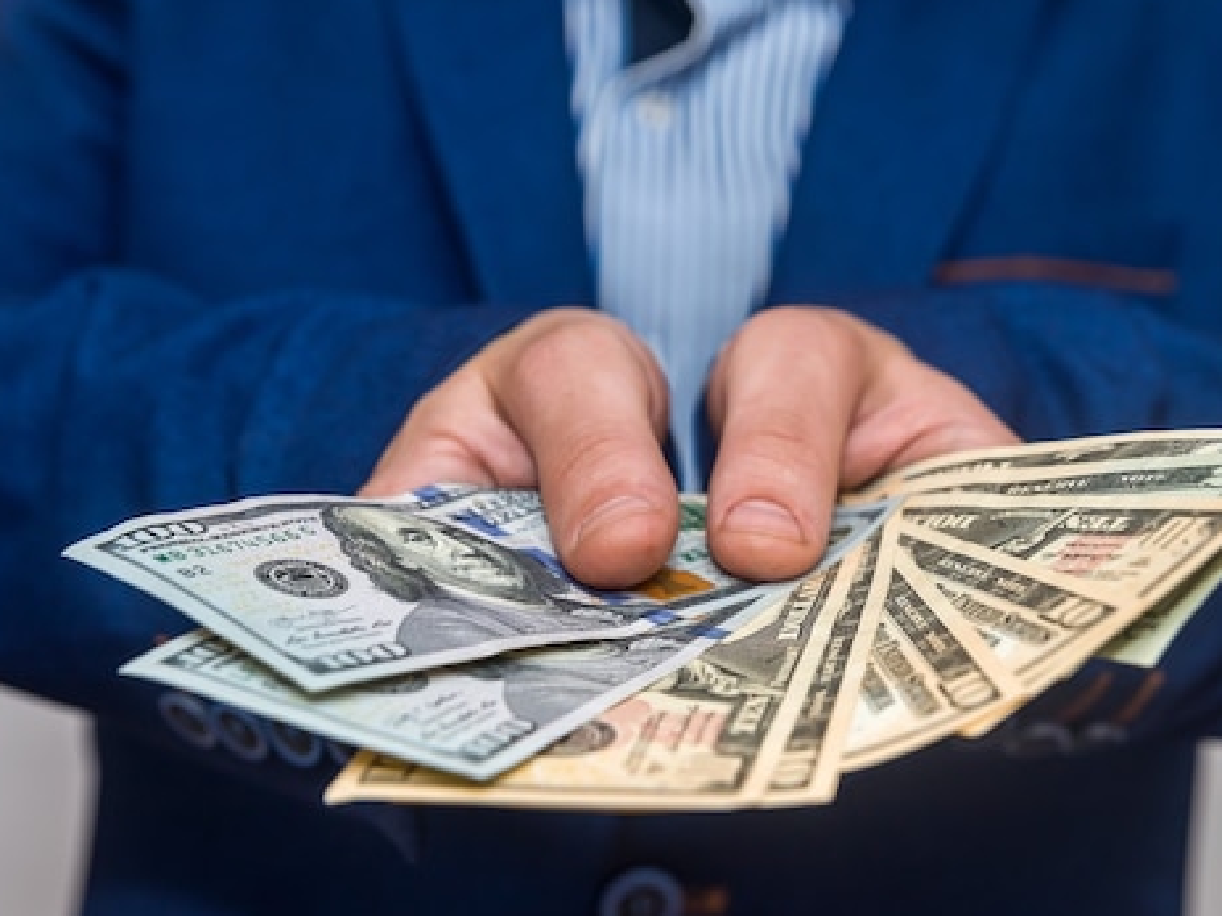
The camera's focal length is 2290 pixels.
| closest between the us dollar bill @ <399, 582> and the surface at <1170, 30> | us dollar bill @ <399, 582> |
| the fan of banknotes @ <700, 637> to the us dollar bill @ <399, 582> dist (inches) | 2.2 |
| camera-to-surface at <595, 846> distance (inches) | 19.1 |
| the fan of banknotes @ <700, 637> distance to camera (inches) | 16.3 |
